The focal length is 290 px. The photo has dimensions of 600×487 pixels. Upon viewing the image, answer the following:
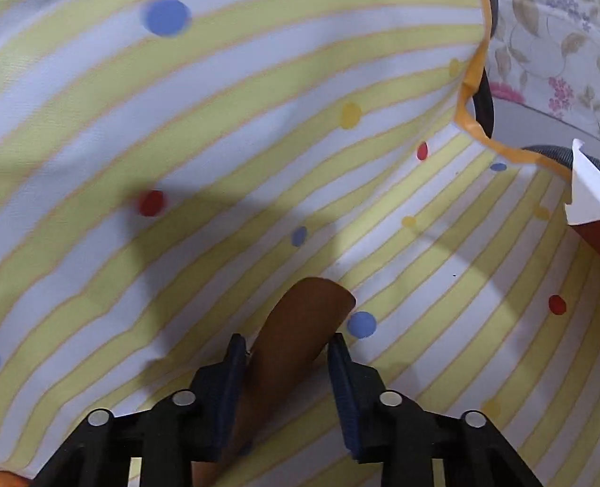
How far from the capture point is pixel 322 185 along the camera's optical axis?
137 mm

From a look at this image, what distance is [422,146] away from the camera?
188 mm

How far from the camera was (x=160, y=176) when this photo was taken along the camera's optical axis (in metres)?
0.081

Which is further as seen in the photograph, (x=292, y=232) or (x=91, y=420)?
(x=292, y=232)

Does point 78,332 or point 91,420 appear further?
point 78,332

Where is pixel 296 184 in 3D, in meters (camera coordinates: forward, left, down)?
(0.124, 0.001, -0.026)

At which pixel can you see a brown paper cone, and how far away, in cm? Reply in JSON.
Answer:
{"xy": [292, 327], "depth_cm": 10.9}

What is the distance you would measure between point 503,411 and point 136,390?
0.561 ft

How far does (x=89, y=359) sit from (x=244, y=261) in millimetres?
82

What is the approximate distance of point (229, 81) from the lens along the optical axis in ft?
0.266

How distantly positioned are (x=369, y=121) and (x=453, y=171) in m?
0.097

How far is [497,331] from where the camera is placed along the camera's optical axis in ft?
0.367

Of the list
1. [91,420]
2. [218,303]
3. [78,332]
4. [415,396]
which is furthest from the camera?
[218,303]

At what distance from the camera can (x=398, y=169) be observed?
0.175m

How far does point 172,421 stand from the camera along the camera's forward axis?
0.061 metres

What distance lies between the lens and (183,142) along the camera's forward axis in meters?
0.081

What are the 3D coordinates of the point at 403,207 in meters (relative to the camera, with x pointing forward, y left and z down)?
(0.179, -0.067, -0.024)

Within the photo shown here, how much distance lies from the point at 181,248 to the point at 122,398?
0.281 feet
